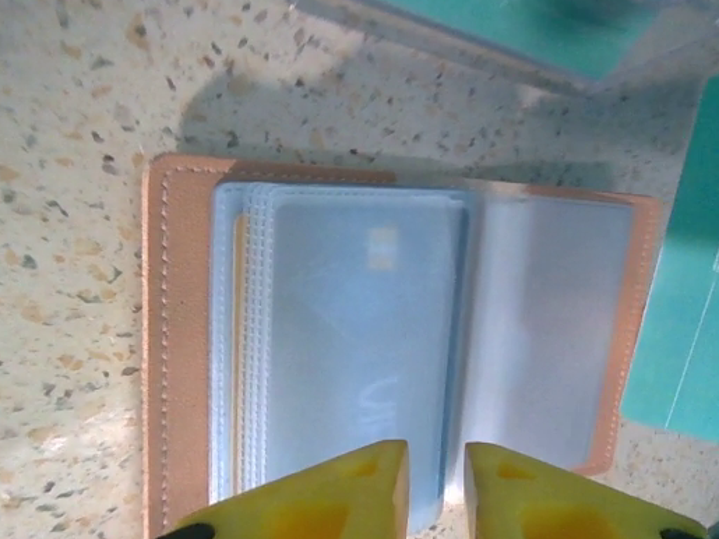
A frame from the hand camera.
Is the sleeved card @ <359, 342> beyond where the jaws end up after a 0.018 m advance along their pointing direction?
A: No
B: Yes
B
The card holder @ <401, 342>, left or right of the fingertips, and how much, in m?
left by 0.009 m
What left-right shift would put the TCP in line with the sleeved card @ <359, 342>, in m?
left by 0.018 m
